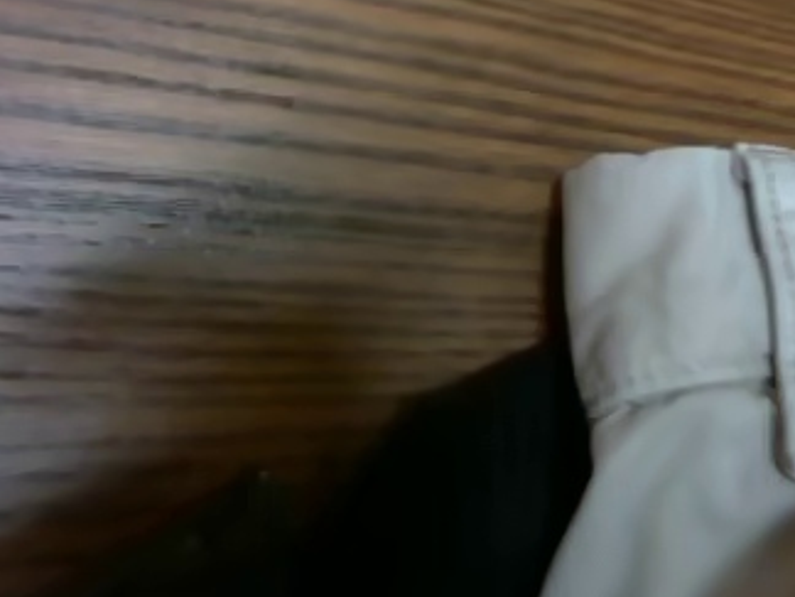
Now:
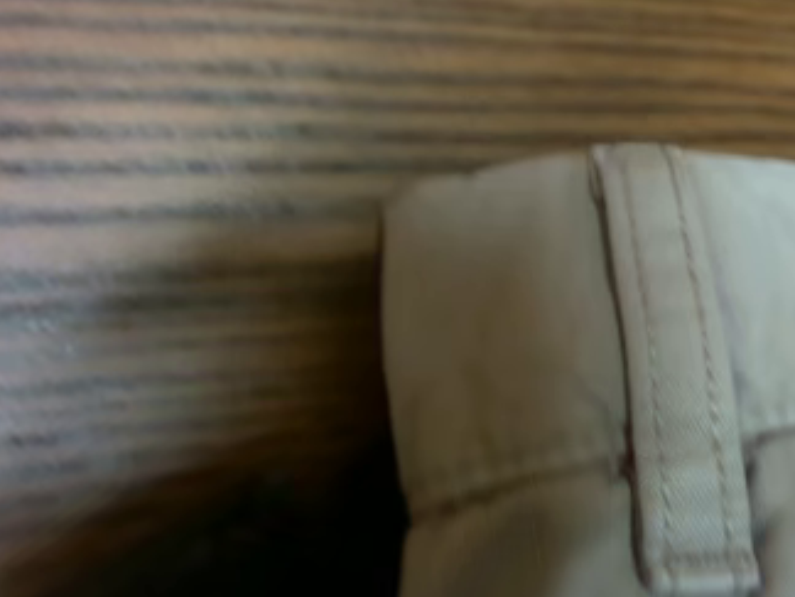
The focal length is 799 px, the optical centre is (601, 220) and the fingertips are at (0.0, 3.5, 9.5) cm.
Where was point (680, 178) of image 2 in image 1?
out of view
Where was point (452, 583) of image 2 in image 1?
[637, 464]
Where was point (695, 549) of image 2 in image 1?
out of view
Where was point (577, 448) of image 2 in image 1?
[732, 368]
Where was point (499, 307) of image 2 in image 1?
[670, 255]
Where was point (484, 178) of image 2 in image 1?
[652, 156]
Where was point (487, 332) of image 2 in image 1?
[661, 274]
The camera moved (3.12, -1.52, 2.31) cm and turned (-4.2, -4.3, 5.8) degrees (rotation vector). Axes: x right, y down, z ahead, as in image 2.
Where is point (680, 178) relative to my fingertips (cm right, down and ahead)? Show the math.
In image 1: out of view, so can't triangulate
Estimated depth ≈ 10.3 cm
Right of the camera = (x − centre x) × depth ÷ focal length = (680 − 601) × 10.3 ÷ 799 = 1.0 cm
Down from the camera = (y − centre y) × depth ÷ focal length = (178 − 220) × 10.3 ÷ 799 = -0.5 cm
From the fingertips = (right, down, depth) − fingertips = (1.0, -0.5, 10.3) − (0.0, 3.5, 9.5) = (1.0, -4.0, 0.8) cm
Between the fingers? no
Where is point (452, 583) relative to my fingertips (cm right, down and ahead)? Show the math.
In image 1: (637, 464)
Lens distortion: small
Corrected for the turn = (637, 464) rotated by (4.2, 4.3, -5.8) degrees = (717, 395)
Parallax in x = 717 − 452 = 265 px
Pixels from centre = 717 − 601 = 116 px
Depth = (focal length × move right − pixels from centre × move ahead) ÷ parallax = (799 × 3.12 − 116 × 2.31) ÷ 265 = (2492.88 − 267.96) ÷ 265 = 2224.92 ÷ 265 = 8.4 cm
Right of the camera = (x − centre x) × depth ÷ focal length = (452 − 601) × 8.4 ÷ 799 = -1.6 cm
Down from the camera = (y − centre y) × depth ÷ focal length = (583 − 220) × 8.4 ÷ 799 = 3.8 cm
From the fingertips = (right, down, depth) − fingertips = (-1.6, 3.8, 8.4) − (0.0, 3.5, 9.5) = (-1.6, 0.3, -1.1) cm
Between the fingers? yes
